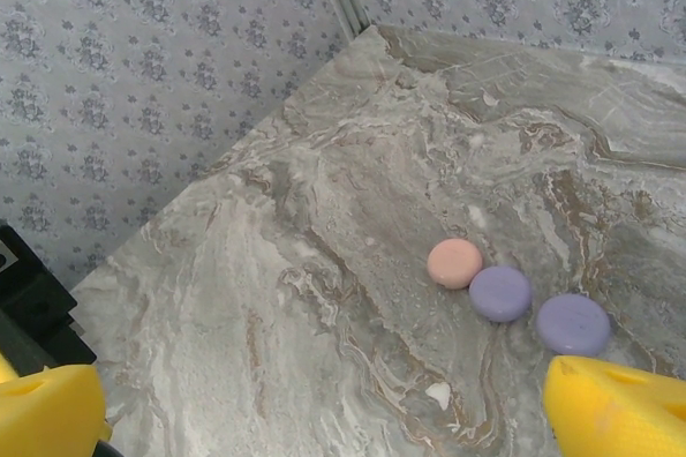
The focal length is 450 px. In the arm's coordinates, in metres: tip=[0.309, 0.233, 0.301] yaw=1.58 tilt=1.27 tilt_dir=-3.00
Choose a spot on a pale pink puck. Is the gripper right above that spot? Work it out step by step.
Pale pink puck: pixel (454, 262)
Where the gripper would land: below the image
Error right in the image ≈ 0.021 m
Error up in the image ≈ 0.218 m
Image right, in the arm's axes = (cos(yaw), sin(yaw)) = (cos(1.58), sin(1.58)) = (-0.009, 1.000)
Image up, in the arm's axes = (-sin(yaw), cos(yaw)) = (-1.000, -0.009)
Move = error right * image right + error up * image up = 0.021 * (-0.009, 1.000) + 0.218 * (-1.000, -0.009) = (-0.218, 0.019) m
New position = tip + move = (0.309, 0.233) + (-0.218, 0.019) = (0.091, 0.252) m
Distance to move = sqrt((-0.218)^2 + 0.019^2) = 0.219 m
Lined up (within 0.02 m)? 0.219 >= 0.02, so no
